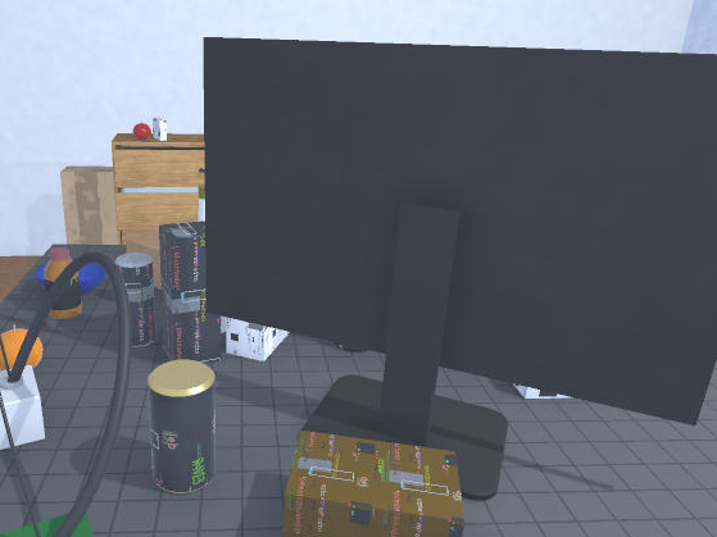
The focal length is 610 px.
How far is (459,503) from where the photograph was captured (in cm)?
54.4

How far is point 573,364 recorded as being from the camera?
0.650 meters

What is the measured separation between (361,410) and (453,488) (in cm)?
21.3

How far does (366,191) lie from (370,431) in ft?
0.921

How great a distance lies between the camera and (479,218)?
630 millimetres

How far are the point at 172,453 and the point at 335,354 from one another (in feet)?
1.184

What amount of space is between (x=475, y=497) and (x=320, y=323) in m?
0.249

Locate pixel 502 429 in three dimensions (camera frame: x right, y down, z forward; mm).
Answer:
(168, 192, 750)

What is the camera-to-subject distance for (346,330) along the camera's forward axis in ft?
2.352

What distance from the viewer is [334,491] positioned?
53.9cm

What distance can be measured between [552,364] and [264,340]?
0.384 meters

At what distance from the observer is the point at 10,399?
0.622 m

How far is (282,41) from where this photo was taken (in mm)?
630

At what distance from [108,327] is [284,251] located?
38.7 cm

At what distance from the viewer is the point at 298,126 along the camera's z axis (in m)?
0.654

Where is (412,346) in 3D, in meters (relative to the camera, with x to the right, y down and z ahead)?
(0.057, 0.084, 0.668)

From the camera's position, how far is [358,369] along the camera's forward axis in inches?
34.22

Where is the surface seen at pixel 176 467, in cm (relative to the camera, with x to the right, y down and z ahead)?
(-18.0, 19.7, 58.5)
